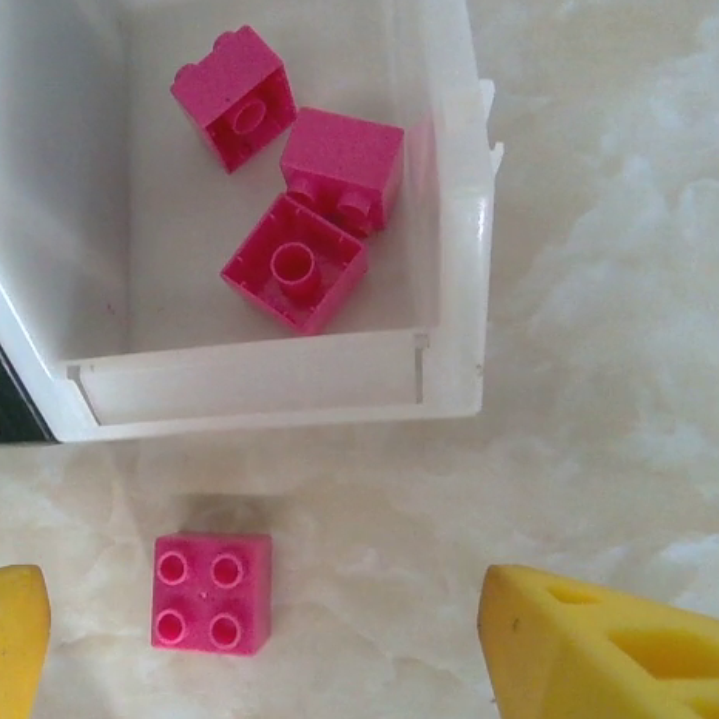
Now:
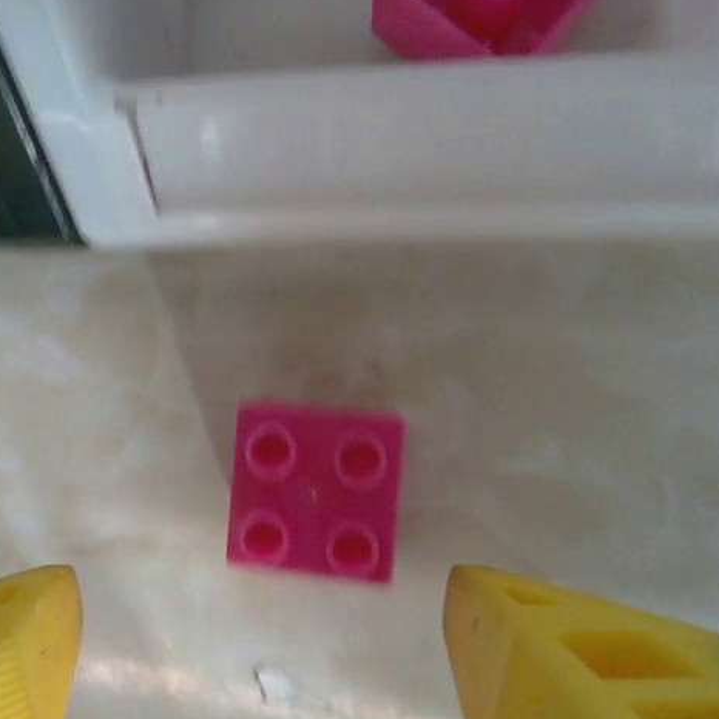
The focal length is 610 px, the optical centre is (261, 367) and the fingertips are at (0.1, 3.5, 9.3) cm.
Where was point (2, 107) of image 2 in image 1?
[1, 368]
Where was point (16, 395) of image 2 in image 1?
[20, 537]
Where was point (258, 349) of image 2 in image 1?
[177, 498]
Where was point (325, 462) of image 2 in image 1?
[205, 572]
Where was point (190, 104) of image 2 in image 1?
[111, 369]
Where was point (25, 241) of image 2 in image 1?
[23, 442]
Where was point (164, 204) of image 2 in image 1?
[103, 421]
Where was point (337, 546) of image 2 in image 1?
[214, 630]
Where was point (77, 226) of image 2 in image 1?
[53, 434]
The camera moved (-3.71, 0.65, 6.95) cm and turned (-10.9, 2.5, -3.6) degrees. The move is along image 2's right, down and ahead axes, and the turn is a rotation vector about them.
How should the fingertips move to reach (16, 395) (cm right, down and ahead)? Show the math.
Same point in image 1: (20, 537)
Lens distortion: small
With the camera's turn undone = (20, 537) rotated by (10.9, -2.5, 3.6) degrees = (-10, 403)
Parallax in x = -10 − 16 = -26 px
Pixels from centre = -10 − 261 = -271 px
Depth = (focal length × move right − pixels from centre × move ahead) / parallax = (610 × (-3.71) − (-271) × 6.95) / (-26) = (-2263.1 − (-1883.45)) / (-26) = -379.65 / (-26) = 14.6 cm
Right of the camera = (x − centre x) × depth / focal length = (16 − 261) × 14.6 / 610 = -5.9 cm
Down from the camera = (y − centre y) × depth / focal length = (395 − 367) × 14.6 / 610 = 0.7 cm
Offset = (right, down, depth) − fingertips = (-5.9, 0.7, 14.6) − (0.1, 3.5, 9.3) = (-6.0, -2.8, 5.3) cm
Between the fingers? no
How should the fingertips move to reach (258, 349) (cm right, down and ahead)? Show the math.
Same point in image 1: (177, 498)
Lens distortion: small
With the camera's turn undone = (177, 498) rotated by (10.9, -2.5, 3.6) degrees = (147, 374)
Parallax in x = 147 − 258 = -111 px
Pixels from centre = 147 − 261 = -114 px
Depth = (focal length × move right − pixels from centre × move ahead) / parallax = (610 × (-3.71) − (-114) × 6.95) / (-111) = (-2263.1 − (-792.3)) / (-111) = -1470.8 / (-111) = 13.3 cm
Right of the camera = (x − centre x) × depth / focal length = (258 − 261) × 13.3 / 610 = -0.1 cm
Down from the camera = (y − centre y) × depth / focal length = (349 − 367) × 13.3 / 610 = -0.4 cm
Offset = (right, down, depth) − fingertips = (-0.1, -0.4, 13.3) − (0.1, 3.5, 9.3) = (-0.2, -3.9, 4.0) cm
Between the fingers? no
